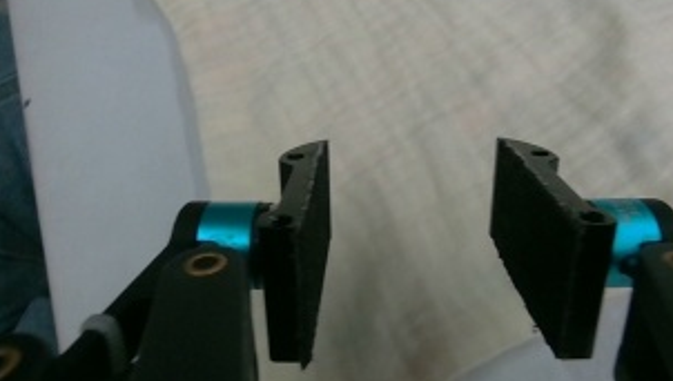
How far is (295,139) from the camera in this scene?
0.148 metres

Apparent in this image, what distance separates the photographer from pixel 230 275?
0.066 metres

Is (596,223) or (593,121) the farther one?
(593,121)

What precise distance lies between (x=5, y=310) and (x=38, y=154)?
140 mm

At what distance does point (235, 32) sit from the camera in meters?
0.173

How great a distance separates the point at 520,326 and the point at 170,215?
10.0 cm

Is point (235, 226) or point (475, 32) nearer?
point (235, 226)

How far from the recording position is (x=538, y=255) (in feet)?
0.263

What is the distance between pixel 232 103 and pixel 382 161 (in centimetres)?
5.4

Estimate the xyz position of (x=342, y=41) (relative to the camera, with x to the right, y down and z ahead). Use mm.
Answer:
(2, -51, 162)

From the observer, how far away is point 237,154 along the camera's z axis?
149 millimetres

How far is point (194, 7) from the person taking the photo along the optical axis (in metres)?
0.182

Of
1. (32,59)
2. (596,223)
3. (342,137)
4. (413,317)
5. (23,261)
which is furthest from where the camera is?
(23,261)

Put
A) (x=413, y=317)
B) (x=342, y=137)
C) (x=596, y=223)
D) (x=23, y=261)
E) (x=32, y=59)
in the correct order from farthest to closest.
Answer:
(x=23, y=261)
(x=32, y=59)
(x=342, y=137)
(x=413, y=317)
(x=596, y=223)

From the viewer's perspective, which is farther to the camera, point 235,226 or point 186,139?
point 186,139

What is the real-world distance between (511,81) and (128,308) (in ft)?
0.399

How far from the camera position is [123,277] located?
13.8cm

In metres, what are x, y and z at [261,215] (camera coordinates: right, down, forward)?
(-0.011, 0.004, 0.077)

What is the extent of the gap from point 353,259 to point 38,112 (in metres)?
0.126

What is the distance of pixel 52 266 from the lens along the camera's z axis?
145mm

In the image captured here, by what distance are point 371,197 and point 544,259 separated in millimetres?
63

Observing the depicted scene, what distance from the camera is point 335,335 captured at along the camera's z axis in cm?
12.0

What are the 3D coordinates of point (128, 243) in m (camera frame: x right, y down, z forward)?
(-0.059, 0.015, 0.143)
